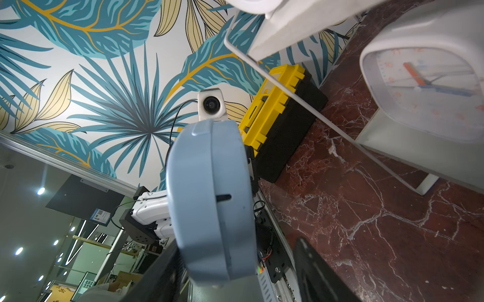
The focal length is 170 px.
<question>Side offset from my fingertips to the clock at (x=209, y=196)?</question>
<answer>1.3 cm left</answer>
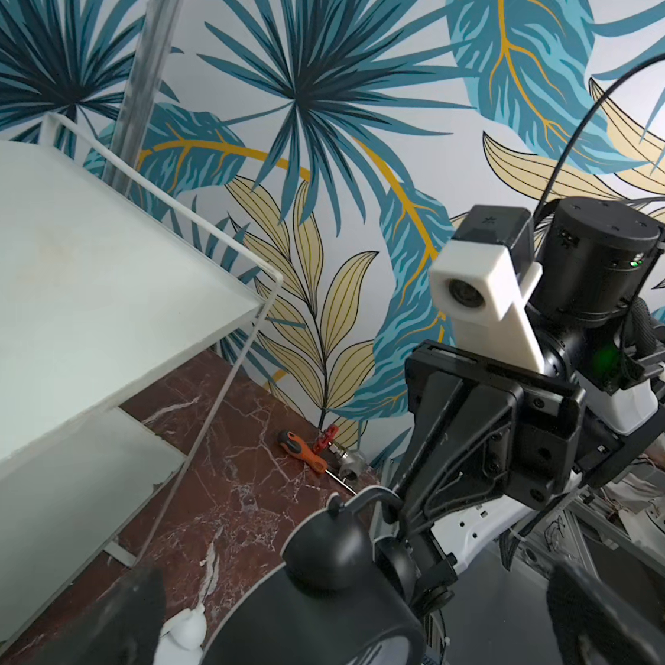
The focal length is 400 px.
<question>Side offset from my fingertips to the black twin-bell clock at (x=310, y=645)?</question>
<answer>1.5 cm left</answer>
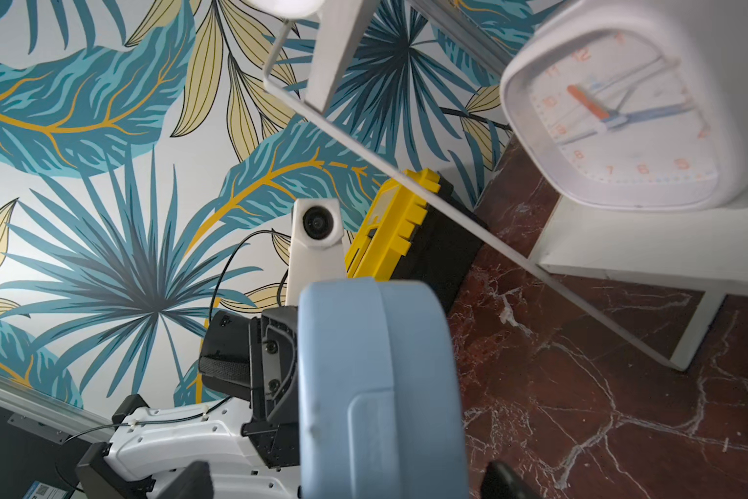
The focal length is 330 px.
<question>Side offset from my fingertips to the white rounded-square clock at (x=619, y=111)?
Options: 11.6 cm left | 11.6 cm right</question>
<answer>11.6 cm right</answer>
